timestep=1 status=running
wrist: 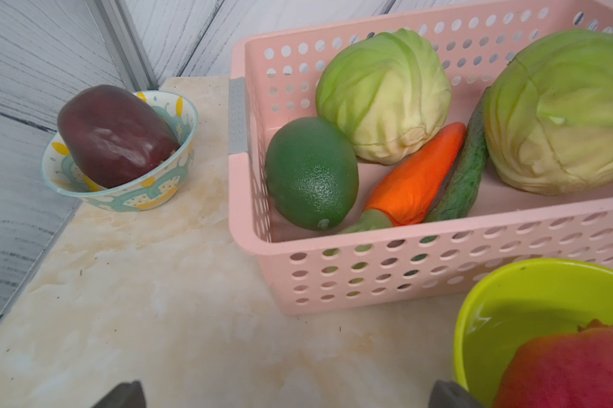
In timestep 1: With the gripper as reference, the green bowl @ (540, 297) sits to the right.
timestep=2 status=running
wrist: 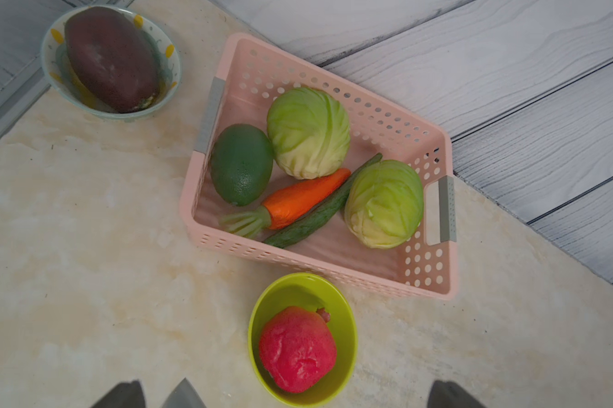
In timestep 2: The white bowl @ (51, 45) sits 0.335 meters from the gripper's fingertips.
